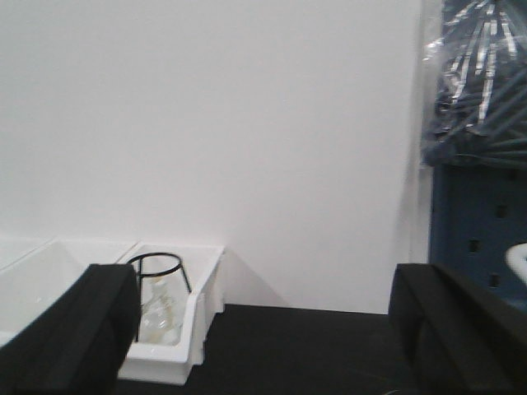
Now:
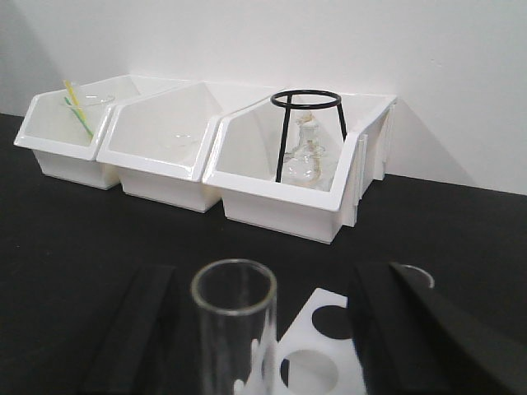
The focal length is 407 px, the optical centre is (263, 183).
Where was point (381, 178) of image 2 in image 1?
[222, 310]
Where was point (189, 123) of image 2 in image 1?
[48, 283]
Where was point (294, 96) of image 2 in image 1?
[144, 259]
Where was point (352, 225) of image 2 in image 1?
[201, 362]
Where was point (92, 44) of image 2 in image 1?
out of view
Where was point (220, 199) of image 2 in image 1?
hidden
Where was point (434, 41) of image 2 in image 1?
[244, 208]
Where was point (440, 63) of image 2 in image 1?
[251, 222]
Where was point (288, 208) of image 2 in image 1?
[147, 363]
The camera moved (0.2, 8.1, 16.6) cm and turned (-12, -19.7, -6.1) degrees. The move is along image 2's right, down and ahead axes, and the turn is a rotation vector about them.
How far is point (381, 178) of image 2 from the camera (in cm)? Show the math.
In image 1: (222, 310)
Lens distortion: small
With the camera's turn undone = (222, 310) rotated by (12, 19.7, 6.1) degrees = (354, 224)
Shift in y = 224 - 178 = 46 px
Pixels from centre = 224 - 183 = 41 px
Depth = (focal length * move down - pixels from centre * move ahead) / shift = (407 * 8.1 - 41 * 16.6) / 46 = (3296.7 - 680.6) / 46 = 2616.1 / 46 = 56.9 cm
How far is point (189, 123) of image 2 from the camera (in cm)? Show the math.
In image 1: (48, 283)
Lens distortion: small
With the camera's turn undone = (48, 283) rotated by (12, 19.7, 6.1) degrees = (204, 176)
Shift in y = 176 - 123 = 53 px
Pixels from centre = 176 - 183 = -7 px
Depth = (focal length * move down - pixels from centre * move ahead) / shift = (407 * 8.1 - (-7) * 16.6) / 53 = (3296.7 - (-116.2)) / 53 = 3412.9 / 53 = 64.4 cm
